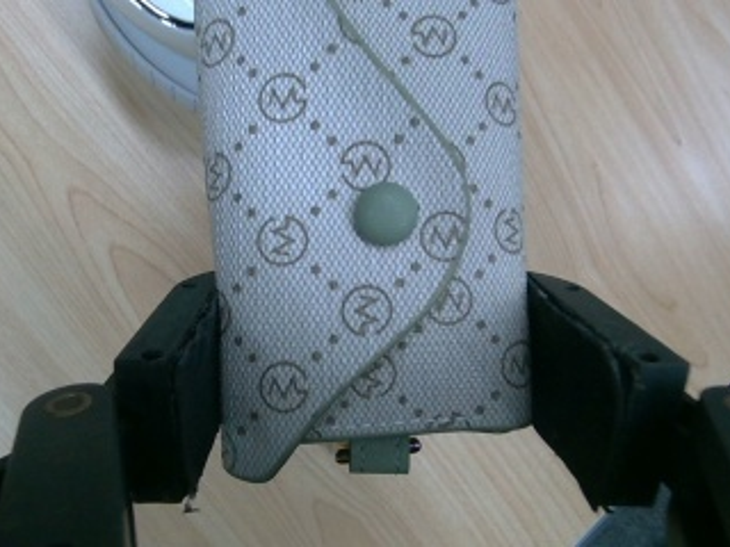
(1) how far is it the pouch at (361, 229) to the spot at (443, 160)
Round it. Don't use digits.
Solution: Two centimetres
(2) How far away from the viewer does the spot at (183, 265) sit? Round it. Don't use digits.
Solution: Twenty-one centimetres
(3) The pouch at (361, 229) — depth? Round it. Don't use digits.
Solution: Eight centimetres
